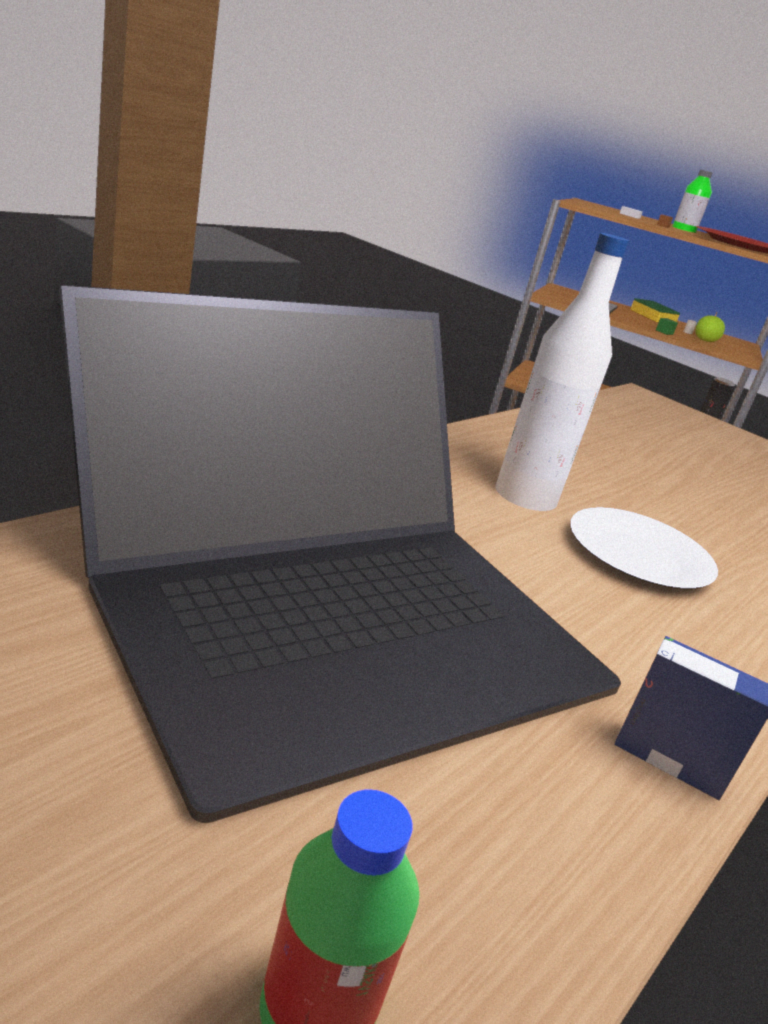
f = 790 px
(1) How much farther off is the point at 289,235 than the box near 695,717? Give it in cm. Leave out the unit.
Solution: 532.6
(2) How much farther off is the bottle near 562,388 than the point at 116,453? Give it in cm. Leave out the unit.
Solution: 23.1
(3) How much farther off is the point at 461,482 than the point at 131,362? Give it in cm. Leave out the unit.
Solution: 31.4
(4) How much farther off is the point at 229,273 than the point at 392,855? Give it in cm. Leave out the unit.
Solution: 286.7
(5) How much farther off is the plate near 644,547 than the point at 367,813? Give it in cm. Leave out the unit.
Solution: 56.2
